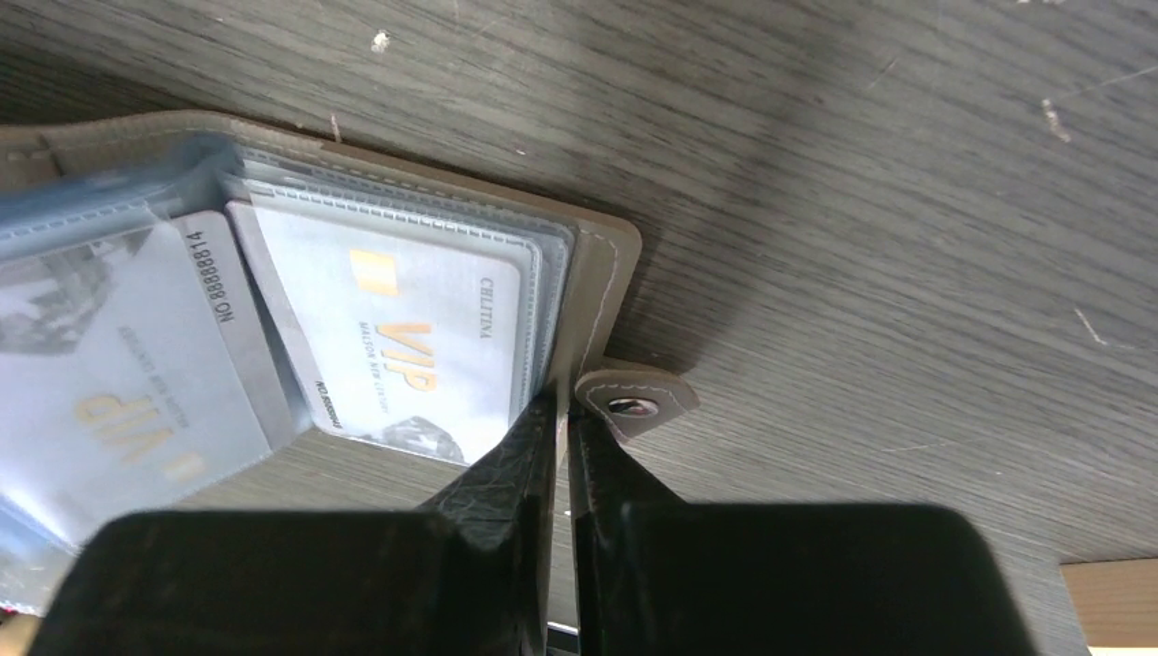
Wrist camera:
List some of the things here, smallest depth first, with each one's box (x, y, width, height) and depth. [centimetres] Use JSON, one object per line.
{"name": "white VIP card", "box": [240, 148, 335, 239], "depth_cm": 10.8}
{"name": "white VIP card", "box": [244, 180, 299, 233], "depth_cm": 10.8}
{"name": "white VIP card", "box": [171, 212, 127, 234], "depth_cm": 10.9}
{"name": "white VIP card", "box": [0, 223, 269, 322], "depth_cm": 11.4}
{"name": "white VIP card", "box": [228, 202, 296, 261], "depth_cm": 13.0}

